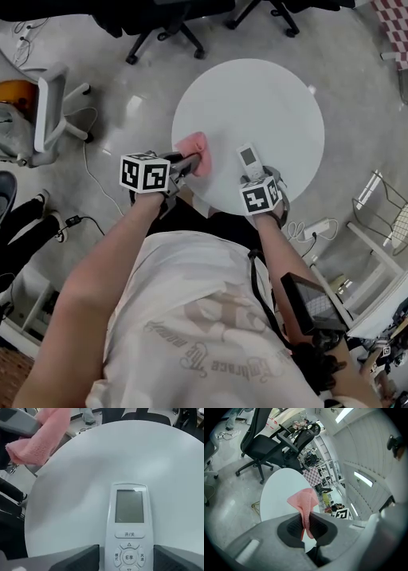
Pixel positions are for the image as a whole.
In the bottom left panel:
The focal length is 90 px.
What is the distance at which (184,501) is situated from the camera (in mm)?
104

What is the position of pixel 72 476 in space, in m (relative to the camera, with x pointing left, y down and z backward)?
(0.056, -0.024, -0.174)

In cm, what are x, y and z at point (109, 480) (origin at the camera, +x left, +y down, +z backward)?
(-1.3, -1.5, -15.2)

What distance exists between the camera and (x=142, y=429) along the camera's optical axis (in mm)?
207

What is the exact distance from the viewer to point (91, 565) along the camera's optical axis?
7.2 centimetres

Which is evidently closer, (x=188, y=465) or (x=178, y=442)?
(x=188, y=465)

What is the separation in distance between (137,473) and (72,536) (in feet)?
0.468

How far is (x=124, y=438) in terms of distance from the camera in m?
0.199

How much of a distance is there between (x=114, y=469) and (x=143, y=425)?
0.594 feet

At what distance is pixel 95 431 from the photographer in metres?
0.237

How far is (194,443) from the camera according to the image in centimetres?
15.4

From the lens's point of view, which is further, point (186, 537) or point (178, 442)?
point (178, 442)

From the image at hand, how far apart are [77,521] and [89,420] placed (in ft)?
7.925

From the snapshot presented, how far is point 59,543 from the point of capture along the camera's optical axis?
0.122 metres

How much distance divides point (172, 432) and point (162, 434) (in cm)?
4.3

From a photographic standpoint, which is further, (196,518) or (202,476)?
(202,476)

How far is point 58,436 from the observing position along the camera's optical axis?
0.124m
